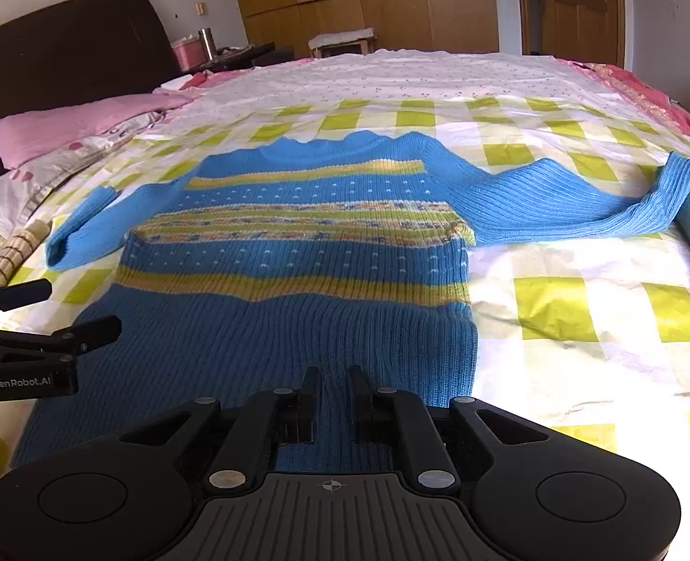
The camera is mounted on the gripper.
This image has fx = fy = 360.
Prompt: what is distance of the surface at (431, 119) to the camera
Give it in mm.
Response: 453 millimeters

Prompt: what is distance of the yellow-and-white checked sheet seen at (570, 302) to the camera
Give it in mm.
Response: 210 millimeters

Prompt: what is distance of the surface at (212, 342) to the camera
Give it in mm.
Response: 223 millimeters

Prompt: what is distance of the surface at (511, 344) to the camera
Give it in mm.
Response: 199 millimeters

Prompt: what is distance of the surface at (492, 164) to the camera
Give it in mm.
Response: 351 millimeters

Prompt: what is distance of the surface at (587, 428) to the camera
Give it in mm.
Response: 148 millimeters

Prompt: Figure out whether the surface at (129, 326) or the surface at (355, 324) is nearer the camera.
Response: The surface at (355, 324)

